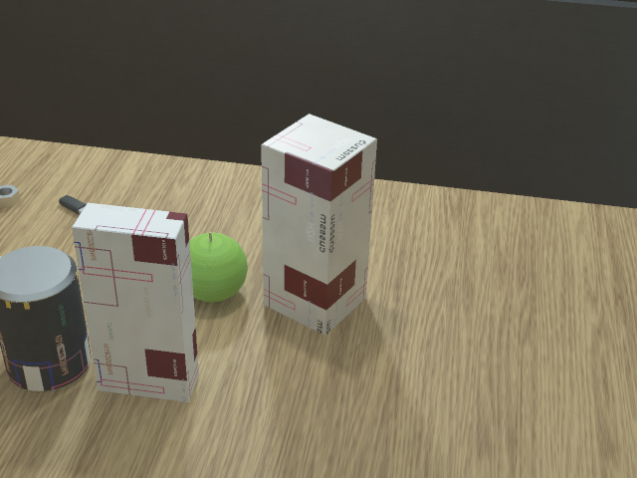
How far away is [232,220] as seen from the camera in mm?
1030

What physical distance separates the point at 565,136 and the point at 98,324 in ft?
2.540

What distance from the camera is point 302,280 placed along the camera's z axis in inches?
33.89

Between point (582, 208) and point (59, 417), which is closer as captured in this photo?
point (59, 417)

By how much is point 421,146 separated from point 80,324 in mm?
680

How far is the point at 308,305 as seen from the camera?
2.863 feet

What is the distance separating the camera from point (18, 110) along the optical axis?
4.682 feet

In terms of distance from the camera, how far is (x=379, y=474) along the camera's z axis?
2.452 ft

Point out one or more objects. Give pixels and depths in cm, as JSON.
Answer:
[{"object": "plug", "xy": [72, 204], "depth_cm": 103.2}, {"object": "can", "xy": [42, 319], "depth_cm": 76.1}]

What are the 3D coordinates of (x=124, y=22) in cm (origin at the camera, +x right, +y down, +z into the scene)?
(-27.3, -30.5, 130.9)

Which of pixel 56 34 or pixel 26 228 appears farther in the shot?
pixel 56 34

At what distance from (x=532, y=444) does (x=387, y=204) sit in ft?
1.213

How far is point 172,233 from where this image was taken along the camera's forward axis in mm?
706

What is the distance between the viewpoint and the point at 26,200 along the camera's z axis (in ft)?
3.450

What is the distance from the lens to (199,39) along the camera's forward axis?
1.304m

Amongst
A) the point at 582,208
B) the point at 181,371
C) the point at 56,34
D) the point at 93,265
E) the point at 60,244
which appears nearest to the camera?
the point at 93,265

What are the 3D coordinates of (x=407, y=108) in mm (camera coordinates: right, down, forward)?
(126, -185, 1309)

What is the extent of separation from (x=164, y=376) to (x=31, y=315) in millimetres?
122
